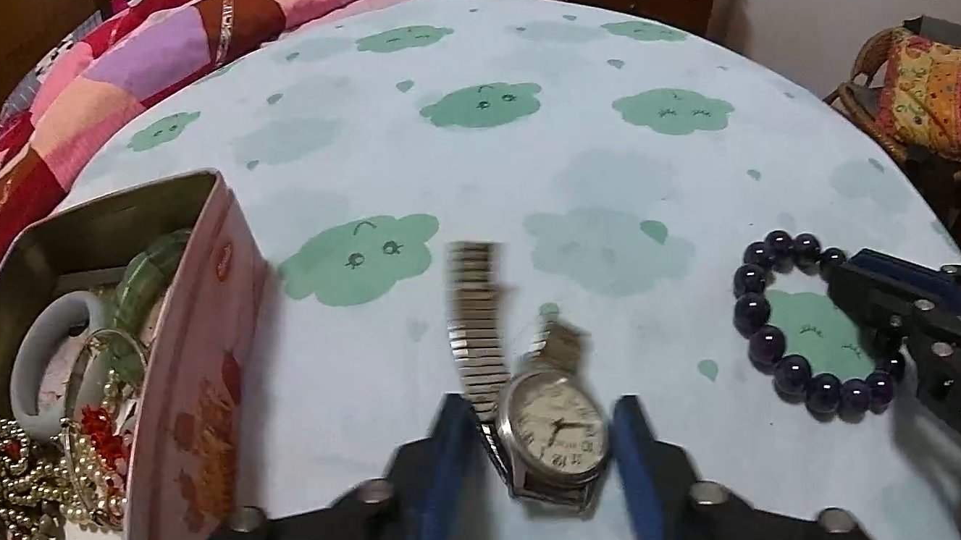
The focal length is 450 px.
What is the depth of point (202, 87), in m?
0.247
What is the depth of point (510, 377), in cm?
12.1
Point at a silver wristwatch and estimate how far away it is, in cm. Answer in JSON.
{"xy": [543, 432], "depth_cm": 11.3}
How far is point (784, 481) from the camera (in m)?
0.113
